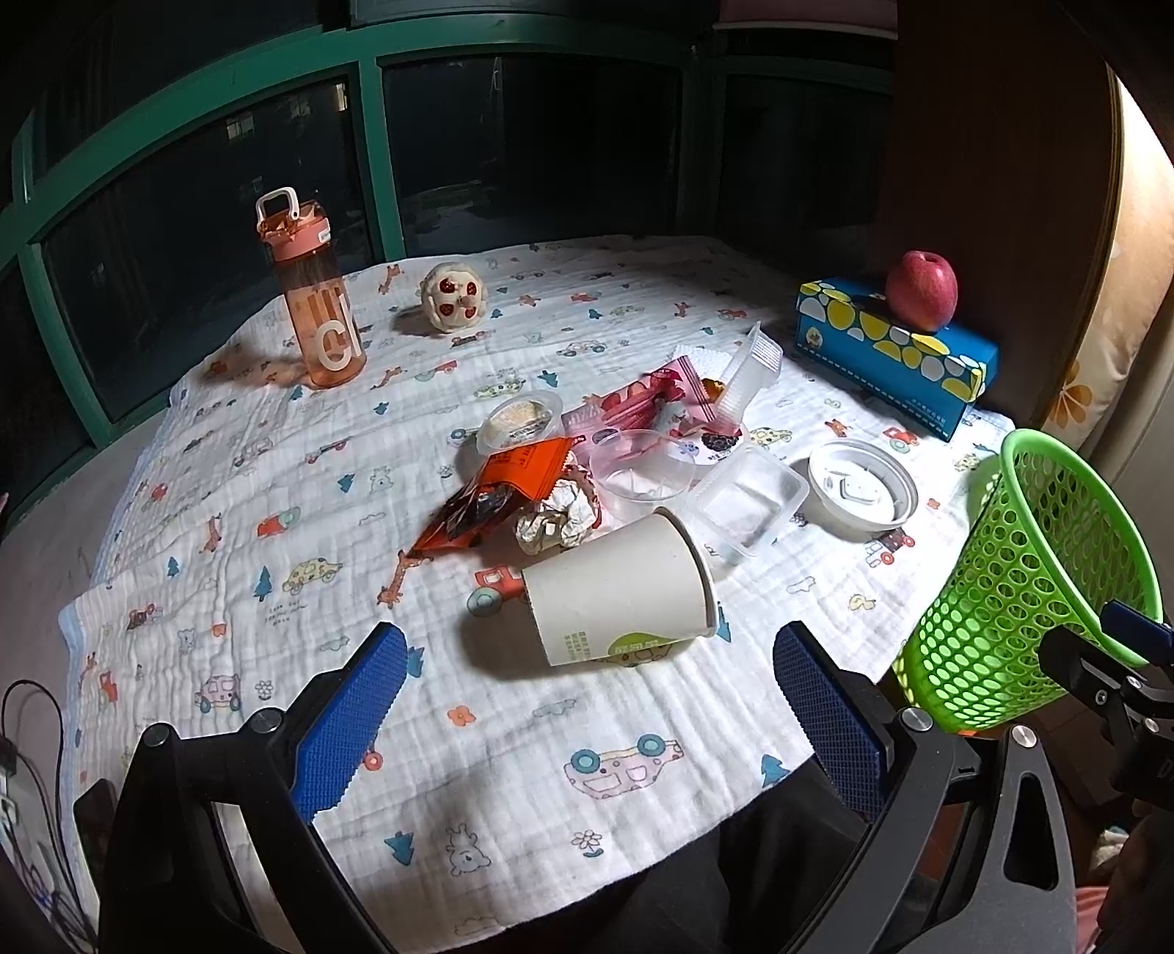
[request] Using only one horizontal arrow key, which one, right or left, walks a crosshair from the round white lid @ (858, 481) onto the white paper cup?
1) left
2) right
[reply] 1) left
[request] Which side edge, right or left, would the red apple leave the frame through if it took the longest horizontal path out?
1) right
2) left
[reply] 2) left
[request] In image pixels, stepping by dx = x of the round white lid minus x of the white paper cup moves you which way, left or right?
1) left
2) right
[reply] 2) right
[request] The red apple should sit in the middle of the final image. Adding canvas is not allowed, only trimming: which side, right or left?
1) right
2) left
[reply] 2) left
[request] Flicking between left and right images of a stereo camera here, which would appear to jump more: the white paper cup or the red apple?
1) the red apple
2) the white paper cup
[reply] 2) the white paper cup
